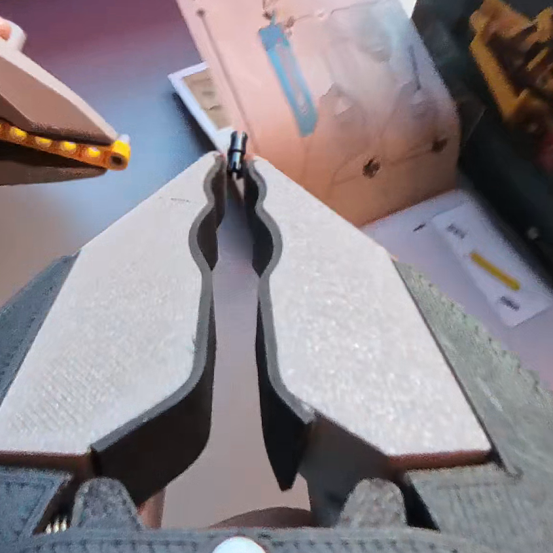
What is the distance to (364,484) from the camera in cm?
6.5

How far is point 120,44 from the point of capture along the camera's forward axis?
26.7 centimetres

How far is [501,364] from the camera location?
0.267 feet

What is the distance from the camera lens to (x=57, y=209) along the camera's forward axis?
0.713ft

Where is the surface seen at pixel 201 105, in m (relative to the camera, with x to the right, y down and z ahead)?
(-0.037, -0.082, 0.238)

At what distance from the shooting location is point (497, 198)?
0.245 metres

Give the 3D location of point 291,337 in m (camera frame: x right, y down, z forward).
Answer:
(0.002, 0.008, 0.082)

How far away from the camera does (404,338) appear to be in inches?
3.29

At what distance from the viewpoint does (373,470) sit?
0.069 metres

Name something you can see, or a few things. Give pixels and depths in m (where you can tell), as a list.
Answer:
- open instruction booklet (322, 85): 0.208 m
- yellow perforated beam (44, 141): 0.160 m
- small black pin (235, 150)

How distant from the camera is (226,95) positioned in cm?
19.5
